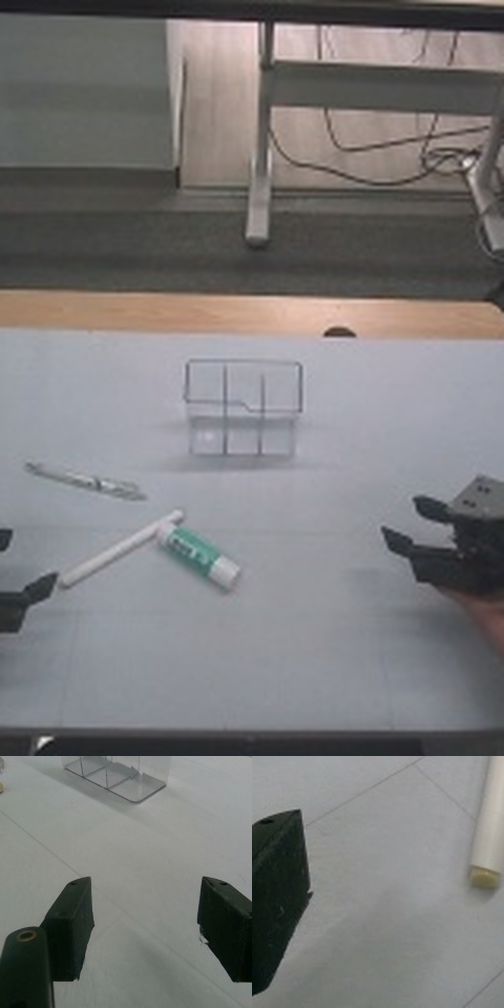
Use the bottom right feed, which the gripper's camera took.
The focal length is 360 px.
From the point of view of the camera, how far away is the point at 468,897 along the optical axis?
13.6 cm

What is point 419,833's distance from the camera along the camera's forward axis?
0.490ft

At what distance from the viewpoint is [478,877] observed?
0.133 m

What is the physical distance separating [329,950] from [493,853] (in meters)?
0.070

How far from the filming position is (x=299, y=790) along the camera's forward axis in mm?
161

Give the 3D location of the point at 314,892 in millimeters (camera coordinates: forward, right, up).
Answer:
(139, -23, -4)

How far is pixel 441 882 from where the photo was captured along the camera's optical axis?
139 millimetres

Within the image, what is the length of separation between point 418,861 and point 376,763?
0.182ft

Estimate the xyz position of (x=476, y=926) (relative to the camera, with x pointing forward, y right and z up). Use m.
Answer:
(0.130, 0.036, -0.016)

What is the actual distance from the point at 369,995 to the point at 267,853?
6.1 centimetres

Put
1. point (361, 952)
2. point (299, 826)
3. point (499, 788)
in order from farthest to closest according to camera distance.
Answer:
point (499, 788), point (361, 952), point (299, 826)

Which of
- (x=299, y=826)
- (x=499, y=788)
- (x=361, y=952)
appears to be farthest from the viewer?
(x=499, y=788)

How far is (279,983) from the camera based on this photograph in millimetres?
124

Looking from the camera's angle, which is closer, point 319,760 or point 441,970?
point 441,970

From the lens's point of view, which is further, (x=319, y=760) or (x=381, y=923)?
(x=319, y=760)

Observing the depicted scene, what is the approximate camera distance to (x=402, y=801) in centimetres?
15.7

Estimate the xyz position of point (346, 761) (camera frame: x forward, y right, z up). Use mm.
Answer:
(168, -14, 56)

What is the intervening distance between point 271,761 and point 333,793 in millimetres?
35

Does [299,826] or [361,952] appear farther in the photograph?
[361,952]

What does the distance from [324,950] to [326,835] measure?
0.048 meters

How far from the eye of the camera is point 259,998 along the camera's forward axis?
12.2 cm

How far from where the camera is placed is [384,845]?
14.7 cm

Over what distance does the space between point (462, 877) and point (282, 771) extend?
9.4 cm
